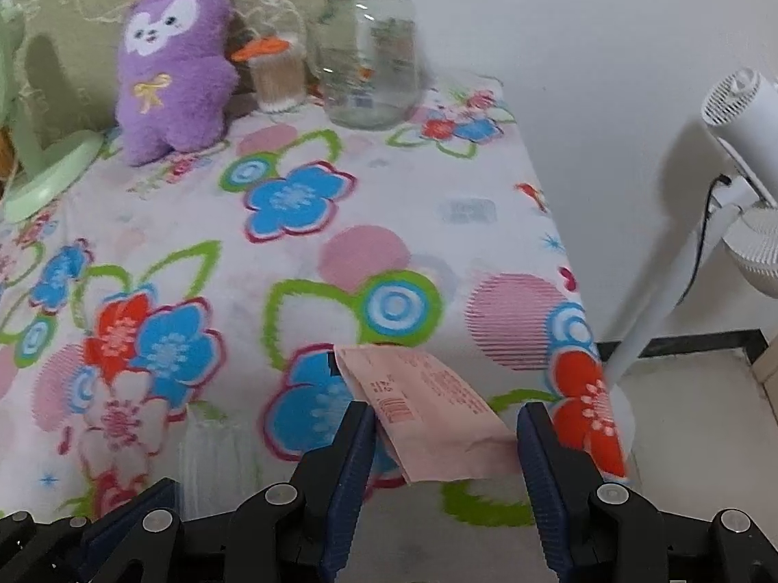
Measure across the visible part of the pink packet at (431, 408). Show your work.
Physical size ≈ 3.1 cm
Endpoints: (385, 437), (469, 385)
Size in pixels = √((469 − 385)² + (437 − 385)²) = 99 px
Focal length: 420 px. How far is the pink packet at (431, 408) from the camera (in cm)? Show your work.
Depth = focal length × physical size ÷ size in pixels = 420 × 3.1 ÷ 99 = 13.2 cm
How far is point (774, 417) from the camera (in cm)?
93.8
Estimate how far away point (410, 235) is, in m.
0.267
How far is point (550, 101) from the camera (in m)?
0.488
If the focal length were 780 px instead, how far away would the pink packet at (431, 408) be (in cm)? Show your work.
Depth = focal length × physical size ÷ size in pixels = 780 × 3.1 ÷ 99 = 24.4 cm
